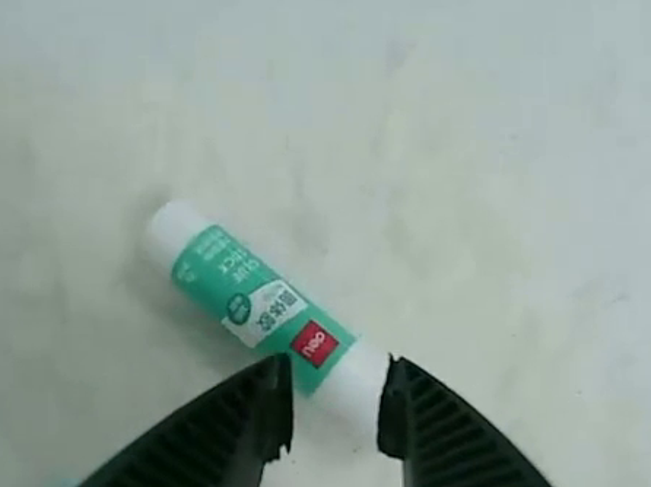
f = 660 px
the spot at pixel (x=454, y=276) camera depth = 7.6 inches
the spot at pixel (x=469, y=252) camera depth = 7.7 inches
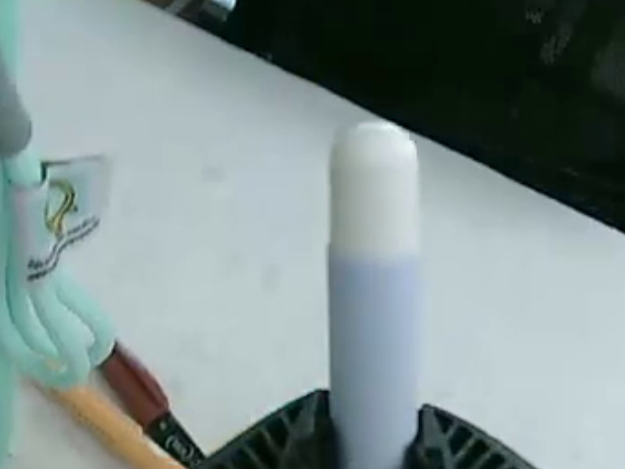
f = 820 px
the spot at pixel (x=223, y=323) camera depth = 15.7 inches
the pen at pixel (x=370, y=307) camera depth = 4.9 inches
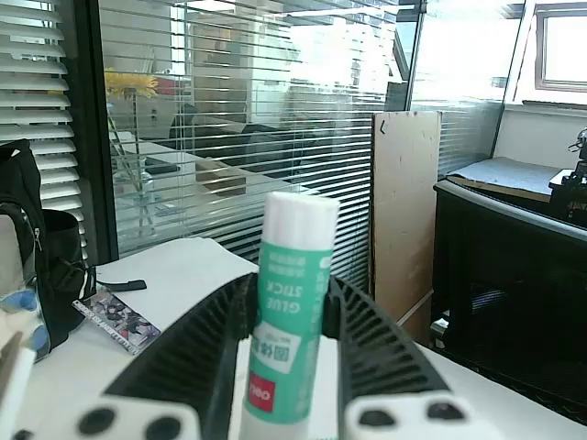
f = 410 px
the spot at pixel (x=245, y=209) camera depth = 36.6 inches
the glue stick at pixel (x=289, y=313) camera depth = 4.9 inches
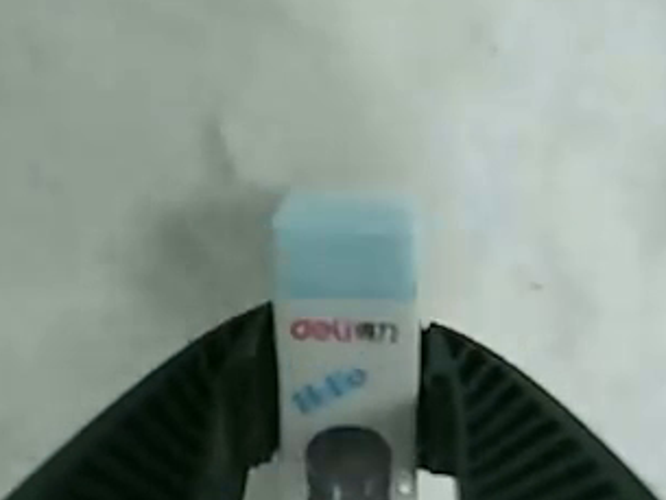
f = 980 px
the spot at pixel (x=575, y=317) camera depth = 5.7 inches
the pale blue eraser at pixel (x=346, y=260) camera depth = 4.8 inches
